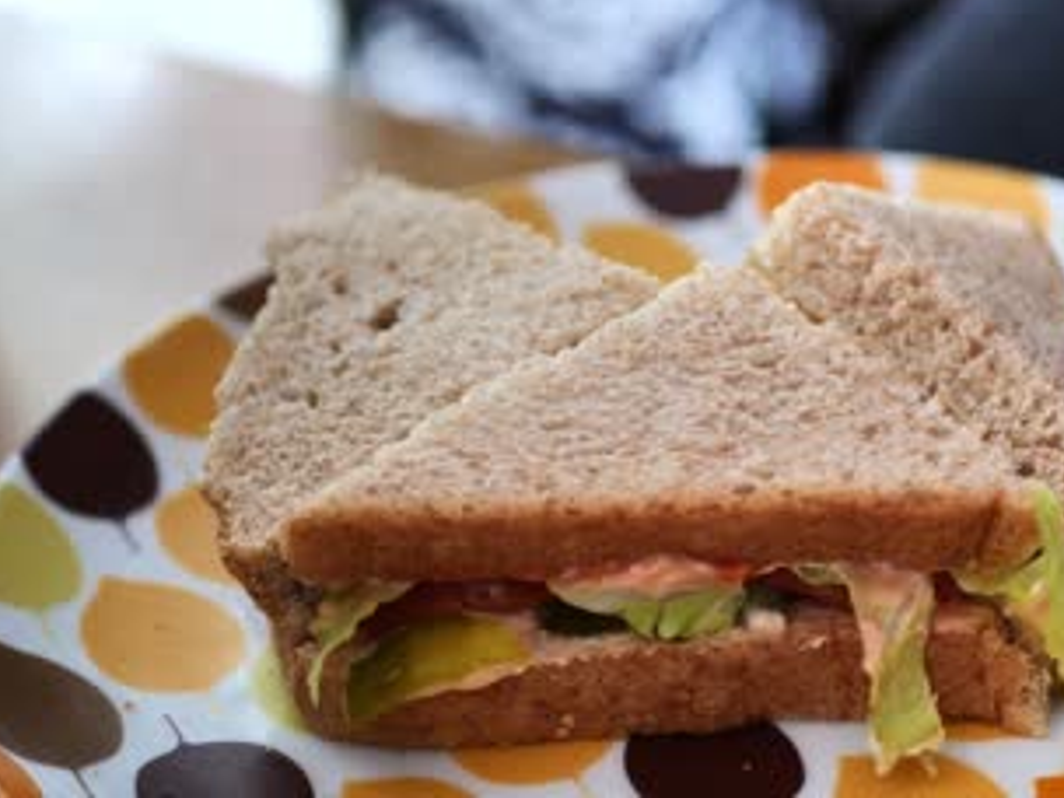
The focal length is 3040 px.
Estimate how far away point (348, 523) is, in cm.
44.0
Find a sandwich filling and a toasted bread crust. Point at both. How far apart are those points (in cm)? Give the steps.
Sandwich filling: pixel (726, 600), depth ~ 45.6 cm
Toasted bread crust: pixel (701, 684), depth ~ 45.7 cm
Offset across the image ~ 1.3 cm
Depth offset = 45.7 - 45.6 = 0.1 cm
Distance = sqrt(offset across the image**2 + depth offset**2) = sqrt(1.3**2 + 0.1**2) = 1.3 cm
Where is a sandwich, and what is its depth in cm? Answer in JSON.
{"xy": [684, 488], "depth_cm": 44.5}
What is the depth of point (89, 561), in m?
0.484
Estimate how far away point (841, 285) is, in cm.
48.6
